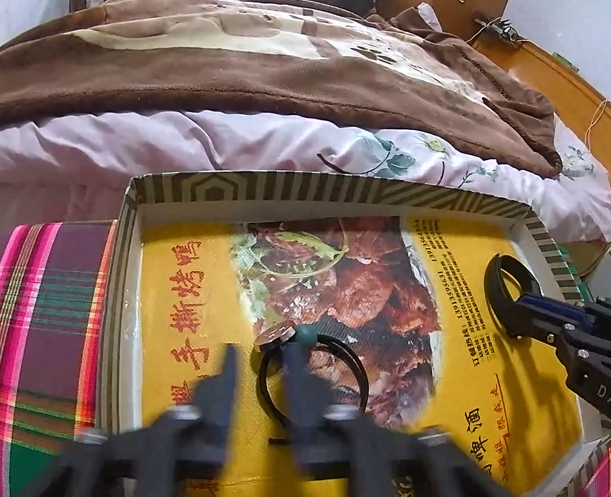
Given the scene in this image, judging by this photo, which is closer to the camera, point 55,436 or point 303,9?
point 55,436

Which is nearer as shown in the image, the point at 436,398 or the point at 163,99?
the point at 436,398

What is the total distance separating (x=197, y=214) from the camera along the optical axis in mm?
168

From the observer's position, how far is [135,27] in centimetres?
42.6

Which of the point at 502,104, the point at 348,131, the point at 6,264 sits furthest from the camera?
the point at 502,104

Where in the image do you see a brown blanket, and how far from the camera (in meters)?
[244,53], 0.501 meters

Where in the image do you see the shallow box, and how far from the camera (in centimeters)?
[370,193], 19.3 centimeters

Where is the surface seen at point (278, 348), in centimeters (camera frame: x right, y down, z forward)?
(-1.1, 4.4, 13.2)

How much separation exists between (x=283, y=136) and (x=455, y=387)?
0.304 meters

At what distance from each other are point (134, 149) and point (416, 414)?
35.2 cm

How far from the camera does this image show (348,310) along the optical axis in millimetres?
159

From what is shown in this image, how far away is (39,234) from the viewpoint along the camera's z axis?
0.141 metres

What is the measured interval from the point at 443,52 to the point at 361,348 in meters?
1.532

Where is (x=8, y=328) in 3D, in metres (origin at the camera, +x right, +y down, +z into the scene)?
(-0.155, 0.040, 0.103)

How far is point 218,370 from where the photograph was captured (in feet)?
0.408

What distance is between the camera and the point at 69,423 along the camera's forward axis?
0.298 ft

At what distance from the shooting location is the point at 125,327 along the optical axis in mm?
115

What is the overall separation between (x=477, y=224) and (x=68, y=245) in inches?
11.97

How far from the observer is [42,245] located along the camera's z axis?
137 millimetres
